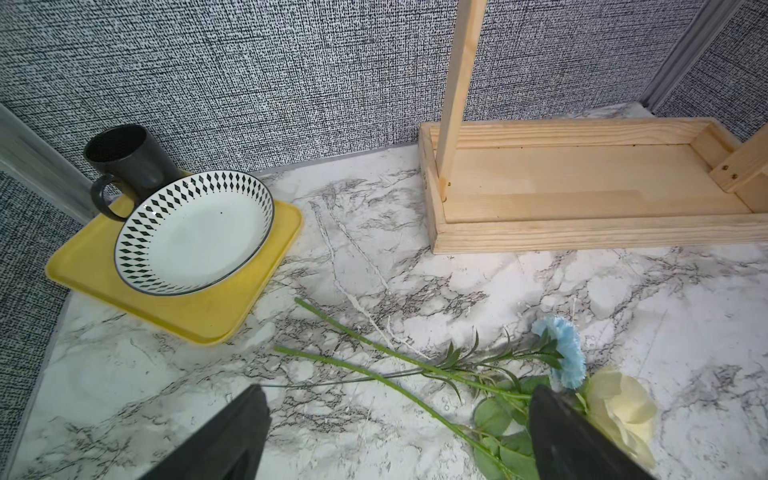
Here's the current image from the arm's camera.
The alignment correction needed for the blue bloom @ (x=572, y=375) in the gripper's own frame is 0.192 m to the right and 0.159 m down.
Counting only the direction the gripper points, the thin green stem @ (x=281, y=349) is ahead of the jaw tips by 0.168 m.
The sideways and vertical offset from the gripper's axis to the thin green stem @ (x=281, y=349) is 0.131 m to the left and 0.158 m down.
